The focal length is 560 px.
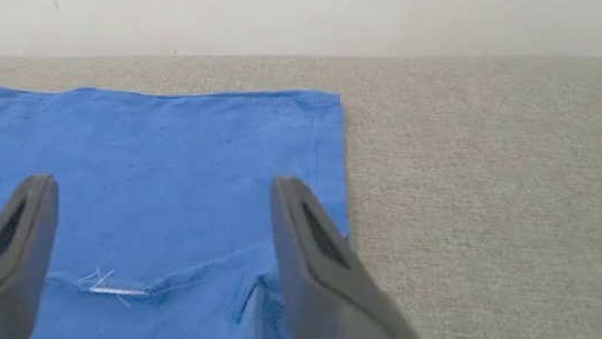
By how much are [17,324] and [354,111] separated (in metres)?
0.289

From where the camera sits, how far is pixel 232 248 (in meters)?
0.242

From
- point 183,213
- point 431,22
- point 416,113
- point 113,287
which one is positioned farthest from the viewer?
point 431,22

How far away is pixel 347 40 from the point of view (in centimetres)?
55.4

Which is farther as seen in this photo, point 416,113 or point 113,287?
point 416,113

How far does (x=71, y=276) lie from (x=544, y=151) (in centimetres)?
24.9

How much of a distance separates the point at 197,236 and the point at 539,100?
0.772 feet

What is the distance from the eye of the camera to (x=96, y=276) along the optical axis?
225mm

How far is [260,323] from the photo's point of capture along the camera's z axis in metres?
0.200

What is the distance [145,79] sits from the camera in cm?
38.1

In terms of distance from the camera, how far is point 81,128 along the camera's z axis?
0.317 metres

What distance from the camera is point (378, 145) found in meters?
0.318

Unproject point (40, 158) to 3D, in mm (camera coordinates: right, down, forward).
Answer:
(-144, -7, 289)

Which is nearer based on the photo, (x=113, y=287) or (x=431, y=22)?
(x=113, y=287)

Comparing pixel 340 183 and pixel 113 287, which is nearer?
pixel 113 287

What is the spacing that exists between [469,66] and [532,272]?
0.659ft

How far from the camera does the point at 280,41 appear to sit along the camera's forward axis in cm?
55.6

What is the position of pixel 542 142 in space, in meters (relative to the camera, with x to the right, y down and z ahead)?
(0.126, -0.015, 0.333)

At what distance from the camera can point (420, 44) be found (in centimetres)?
55.7

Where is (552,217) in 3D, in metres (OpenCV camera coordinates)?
(0.111, 0.021, 0.283)

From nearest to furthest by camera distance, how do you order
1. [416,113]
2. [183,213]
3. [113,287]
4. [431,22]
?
[113,287] < [183,213] < [416,113] < [431,22]

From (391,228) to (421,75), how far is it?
0.167m

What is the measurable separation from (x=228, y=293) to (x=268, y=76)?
208 millimetres
